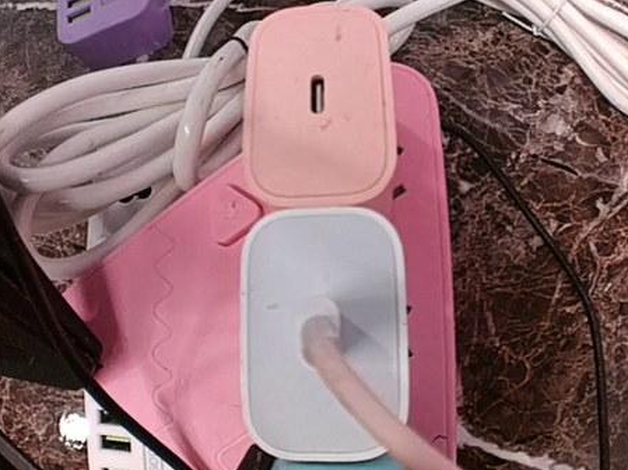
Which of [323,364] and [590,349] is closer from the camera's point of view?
[323,364]

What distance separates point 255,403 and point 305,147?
1.71 inches

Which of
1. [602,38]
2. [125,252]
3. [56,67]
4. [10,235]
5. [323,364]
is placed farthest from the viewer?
[56,67]

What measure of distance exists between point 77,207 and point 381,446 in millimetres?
110

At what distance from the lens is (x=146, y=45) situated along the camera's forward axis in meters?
0.207

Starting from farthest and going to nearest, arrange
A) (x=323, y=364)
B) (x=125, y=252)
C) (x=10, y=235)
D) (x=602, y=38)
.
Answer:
1. (x=602, y=38)
2. (x=125, y=252)
3. (x=10, y=235)
4. (x=323, y=364)

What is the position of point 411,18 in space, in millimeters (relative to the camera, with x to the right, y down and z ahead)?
(34, -76, 154)

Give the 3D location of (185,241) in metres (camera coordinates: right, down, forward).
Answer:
(-0.035, 0.002, 0.126)

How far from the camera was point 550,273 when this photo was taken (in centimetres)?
17.3

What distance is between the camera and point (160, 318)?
123 mm

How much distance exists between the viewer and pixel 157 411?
119 millimetres

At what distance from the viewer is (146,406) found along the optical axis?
11.9cm

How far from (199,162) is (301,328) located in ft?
0.245

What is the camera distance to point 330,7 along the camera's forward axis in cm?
8.8

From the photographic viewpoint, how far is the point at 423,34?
19.9cm

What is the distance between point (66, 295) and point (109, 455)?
52 millimetres

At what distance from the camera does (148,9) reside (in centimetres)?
18.7

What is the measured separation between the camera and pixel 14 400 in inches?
7.34

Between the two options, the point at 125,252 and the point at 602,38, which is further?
the point at 602,38

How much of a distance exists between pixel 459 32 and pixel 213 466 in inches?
7.75

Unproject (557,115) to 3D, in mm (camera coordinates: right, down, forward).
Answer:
(105, -52, 185)

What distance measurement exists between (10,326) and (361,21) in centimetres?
10.2

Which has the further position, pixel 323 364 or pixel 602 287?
pixel 602 287
